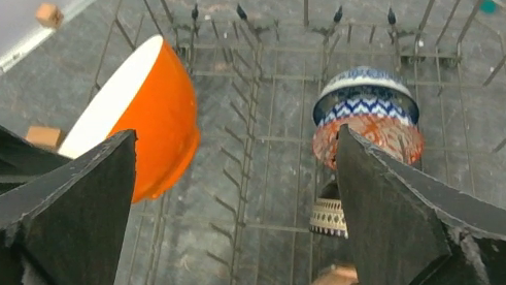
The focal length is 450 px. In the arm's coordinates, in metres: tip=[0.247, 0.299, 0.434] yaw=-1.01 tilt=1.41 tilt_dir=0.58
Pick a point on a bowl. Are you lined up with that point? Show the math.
Bowl: pixel (143, 102)
Where the gripper would land if lowered straight down: (289, 282)
Error right in the picture ≈ -0.058 m
Error up in the picture ≈ 0.051 m
Picture right, in the arm's axes = (cos(yaw), sin(yaw)) = (cos(-1.01), sin(-1.01)) = (0.532, -0.847)
Picture up, in the arm's axes = (-sin(yaw), cos(yaw)) = (0.847, 0.532)
Move = error right * picture right + error up * picture up = -0.058 * (0.532, -0.847) + 0.051 * (0.847, 0.532) = (0.012, 0.076) m
Goal = tip + move = (0.247, 0.299) + (0.012, 0.076) = (0.259, 0.375) m
Length of the move = sqrt(0.012^2 + 0.076^2) = 0.077 m
Lined up (within 0.02 m)? 0.077 >= 0.02, so no
